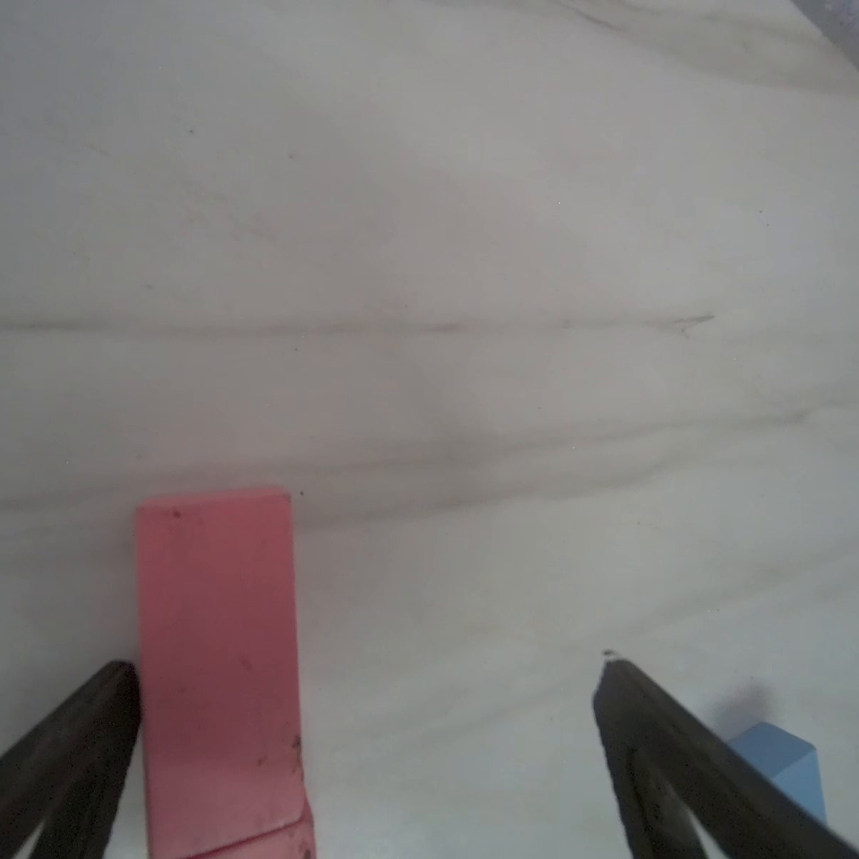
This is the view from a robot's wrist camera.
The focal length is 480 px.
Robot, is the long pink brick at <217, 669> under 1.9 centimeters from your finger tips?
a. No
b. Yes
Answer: a.
